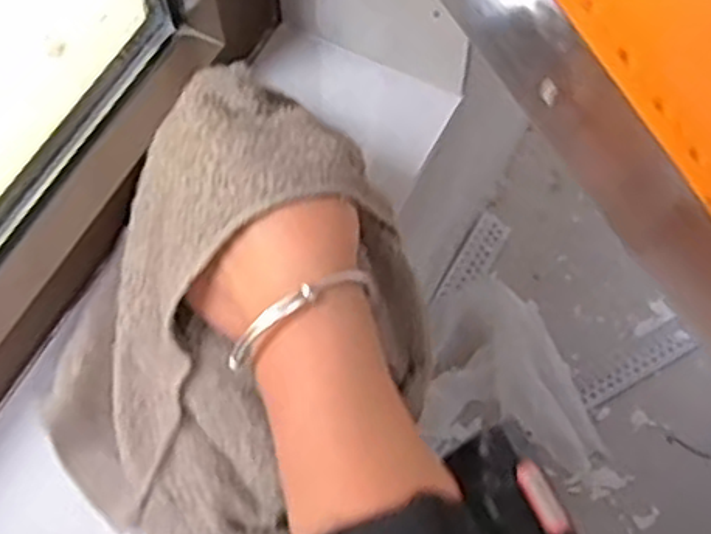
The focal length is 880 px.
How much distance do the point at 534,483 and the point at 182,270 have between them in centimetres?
16.5

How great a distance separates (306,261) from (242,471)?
0.102 meters

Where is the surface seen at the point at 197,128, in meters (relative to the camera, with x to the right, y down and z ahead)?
(-0.069, -0.061, 0.380)

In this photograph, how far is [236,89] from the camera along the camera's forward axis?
407mm

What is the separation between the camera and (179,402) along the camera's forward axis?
389 millimetres

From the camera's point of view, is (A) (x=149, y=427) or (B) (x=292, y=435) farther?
(A) (x=149, y=427)

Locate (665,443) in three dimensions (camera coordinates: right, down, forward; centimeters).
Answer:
(23.9, 13.6, 69.6)

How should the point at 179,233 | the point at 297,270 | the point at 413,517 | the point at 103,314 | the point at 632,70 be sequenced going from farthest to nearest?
1. the point at 103,314
2. the point at 179,233
3. the point at 297,270
4. the point at 413,517
5. the point at 632,70

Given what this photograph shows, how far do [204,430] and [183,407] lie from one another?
0.014 meters

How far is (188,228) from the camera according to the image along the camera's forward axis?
14.39 inches

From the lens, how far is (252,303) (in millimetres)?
352

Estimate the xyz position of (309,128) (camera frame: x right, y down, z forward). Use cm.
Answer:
(-2.1, -6.2, 39.1)

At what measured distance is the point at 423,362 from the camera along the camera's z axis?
40.7 centimetres

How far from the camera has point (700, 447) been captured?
2.279ft

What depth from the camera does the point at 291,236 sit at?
1.127ft

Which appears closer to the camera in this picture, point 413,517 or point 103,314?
point 413,517

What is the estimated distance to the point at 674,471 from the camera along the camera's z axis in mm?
689

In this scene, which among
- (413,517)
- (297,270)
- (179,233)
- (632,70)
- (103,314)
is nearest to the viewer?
(632,70)

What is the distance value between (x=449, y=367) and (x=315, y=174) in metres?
0.390

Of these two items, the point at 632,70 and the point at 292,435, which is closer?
the point at 632,70

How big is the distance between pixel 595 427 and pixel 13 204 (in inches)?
18.38

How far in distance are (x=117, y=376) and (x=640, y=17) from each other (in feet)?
0.890

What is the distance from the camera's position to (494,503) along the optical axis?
13.16 inches
